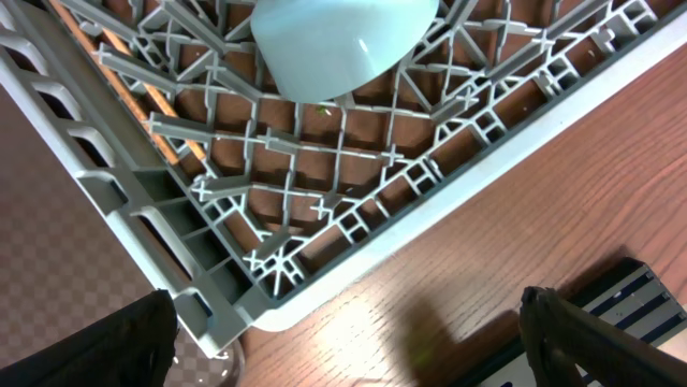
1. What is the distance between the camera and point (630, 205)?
That's 28.2 centimetres.
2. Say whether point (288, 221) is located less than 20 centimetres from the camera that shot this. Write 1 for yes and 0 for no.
0
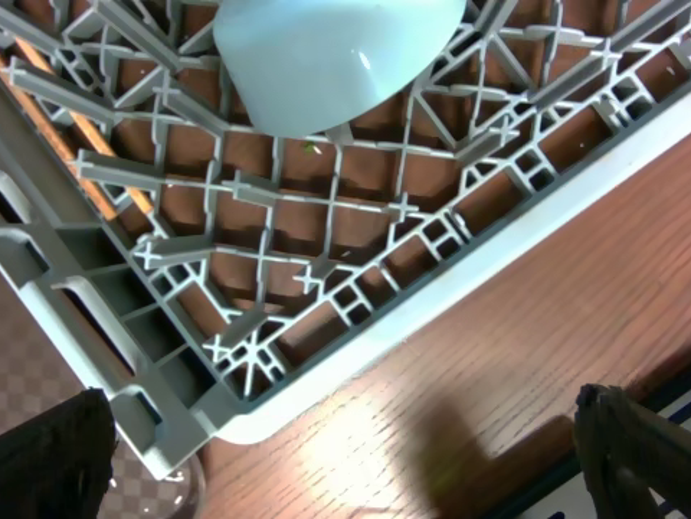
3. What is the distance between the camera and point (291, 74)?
That's 19.2 centimetres.
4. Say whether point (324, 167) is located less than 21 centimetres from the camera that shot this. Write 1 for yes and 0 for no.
0
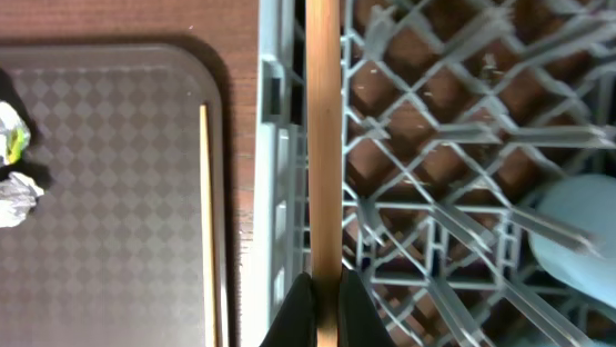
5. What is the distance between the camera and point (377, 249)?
That's 26.0 centimetres.
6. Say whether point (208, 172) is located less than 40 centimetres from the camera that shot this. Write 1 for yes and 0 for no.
1
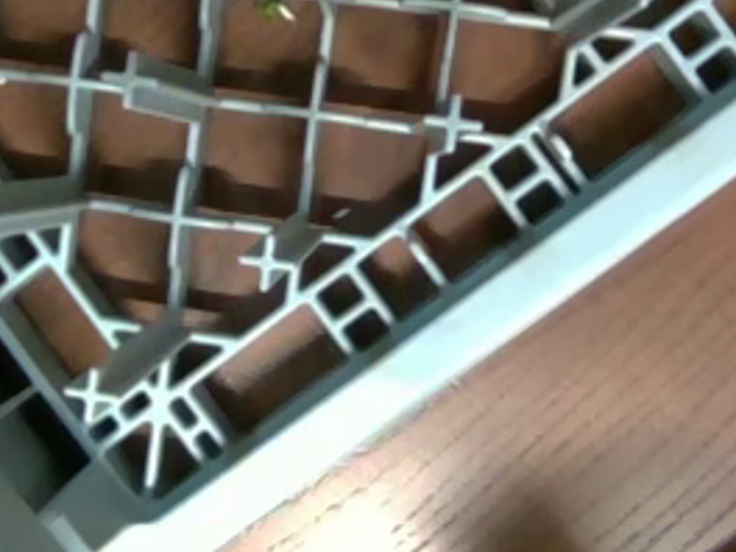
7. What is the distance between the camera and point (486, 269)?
That's 28.2 centimetres.
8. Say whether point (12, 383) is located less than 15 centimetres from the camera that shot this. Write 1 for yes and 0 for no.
0
